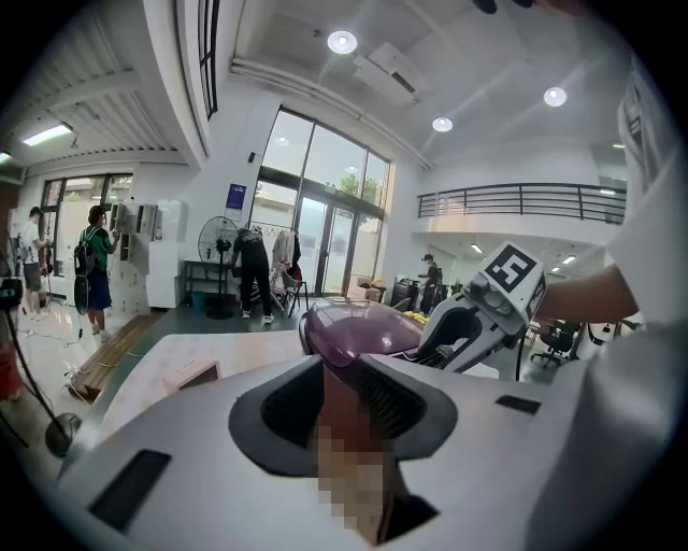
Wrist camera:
The distance from the surface at [267, 219] to the surface at [269, 249] is 0.6 m.
Taking depth into account, the surface at [297, 264] and the surface at [327, 232] are 1.2 m apart.
The image puts the surface at [327, 232] at a depth of 3.9 m.
